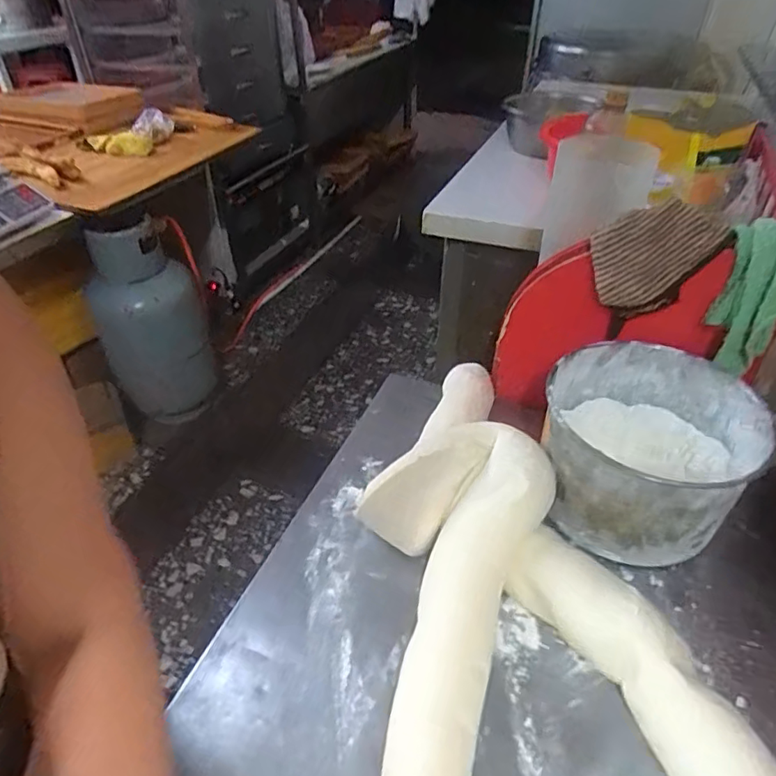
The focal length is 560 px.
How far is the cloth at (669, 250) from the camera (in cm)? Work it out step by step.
Opposite edges: (598, 301), (725, 220)
Physical span ~ 15.8 cm
Span in the image = sqrt((725 - 598)**2 + (301 - 220)**2) = 151 px
Depth = focal length * physical span / span in the image = 560 * 15.8 / 151 = 58.6 cm
